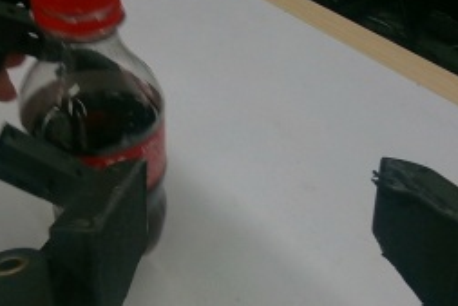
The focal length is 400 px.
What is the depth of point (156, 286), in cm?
25.7
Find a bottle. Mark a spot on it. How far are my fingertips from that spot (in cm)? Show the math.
Where the fingertips would meet: at (256, 183), depth ≈ 11.2 cm
Bottle: at (91, 107), depth ≈ 15.0 cm
Ahead = object depth − fingertip depth = 15.0 − 11.2 = 3.8 cm
Right of the fingertips ≈ -6.0 cm
Down from the fingertips ≈ -2.7 cm
Distance = √(ahead² + right² + down²) = √(3.8² + (-6.0)² + (-2.7)²) = 7.6 cm
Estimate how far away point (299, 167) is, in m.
0.340
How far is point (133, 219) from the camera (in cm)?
8.3
